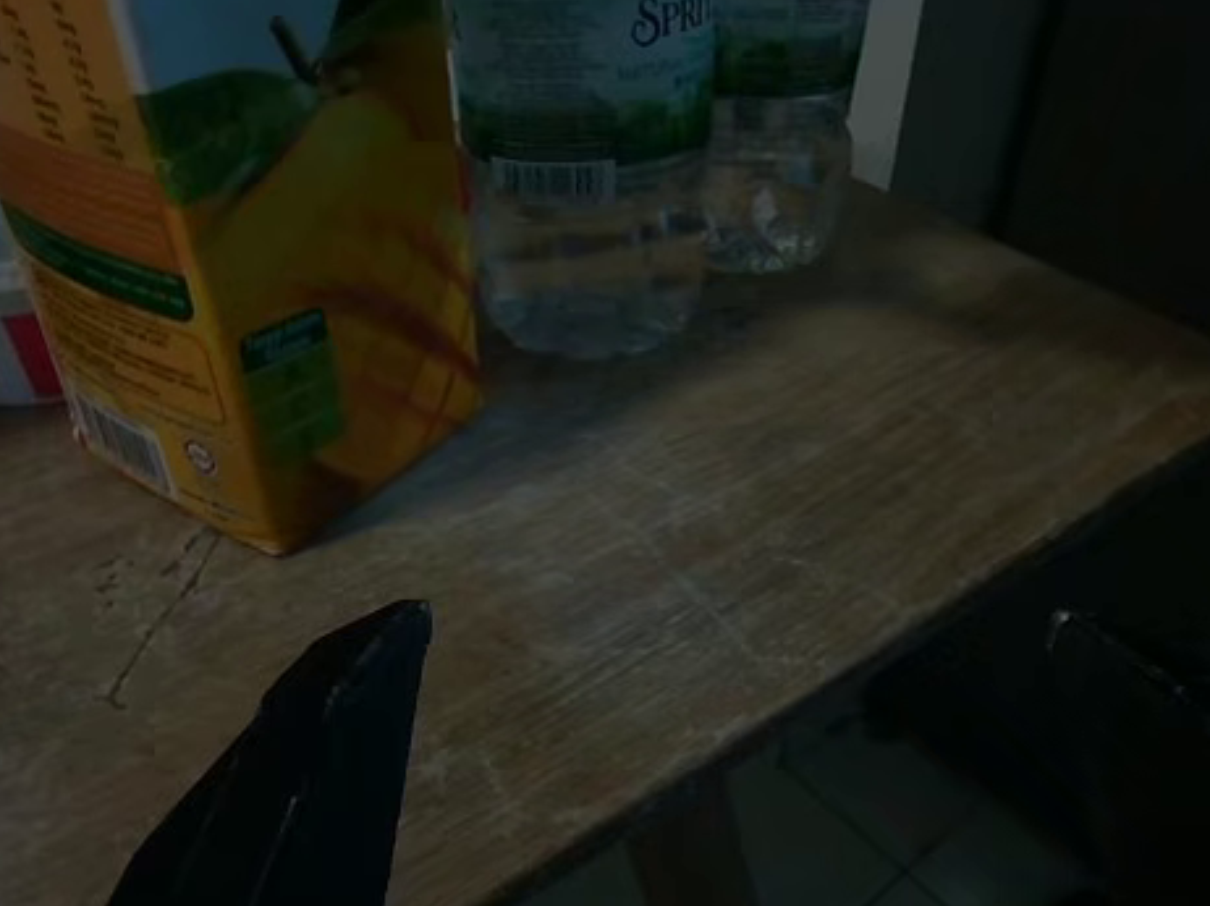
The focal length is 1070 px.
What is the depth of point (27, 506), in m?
0.28
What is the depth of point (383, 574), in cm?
26.1
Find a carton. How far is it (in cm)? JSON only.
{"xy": [213, 192], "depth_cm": 21.2}
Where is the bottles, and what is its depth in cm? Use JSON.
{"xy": [580, 137], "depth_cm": 29.3}
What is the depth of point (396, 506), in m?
0.28
